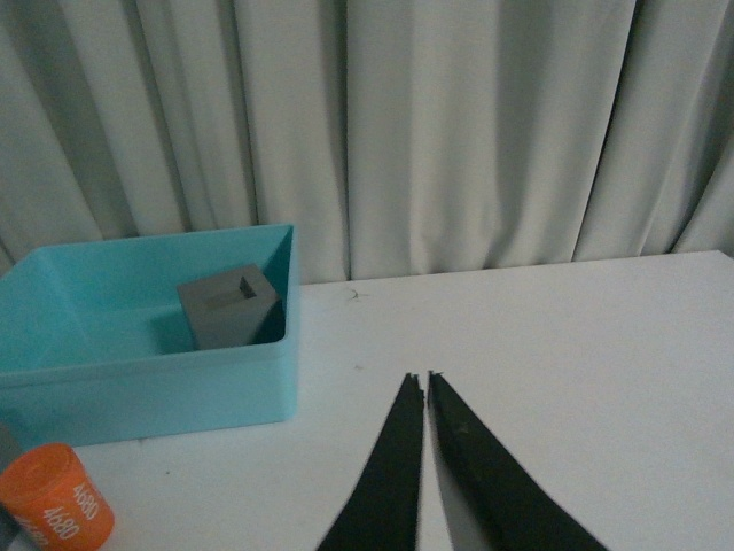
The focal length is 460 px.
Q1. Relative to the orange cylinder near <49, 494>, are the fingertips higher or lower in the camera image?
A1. higher

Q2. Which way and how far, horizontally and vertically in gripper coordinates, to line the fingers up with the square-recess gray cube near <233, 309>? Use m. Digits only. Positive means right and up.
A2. [-0.142, -0.181]

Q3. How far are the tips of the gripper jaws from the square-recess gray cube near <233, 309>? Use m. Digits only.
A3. 0.378

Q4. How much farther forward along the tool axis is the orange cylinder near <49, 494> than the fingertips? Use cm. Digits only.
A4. 10.9

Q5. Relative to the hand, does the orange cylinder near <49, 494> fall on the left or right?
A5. left

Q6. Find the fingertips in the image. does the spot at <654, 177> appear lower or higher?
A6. higher

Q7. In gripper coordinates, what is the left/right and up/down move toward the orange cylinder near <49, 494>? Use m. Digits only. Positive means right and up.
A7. [-0.215, -0.198]

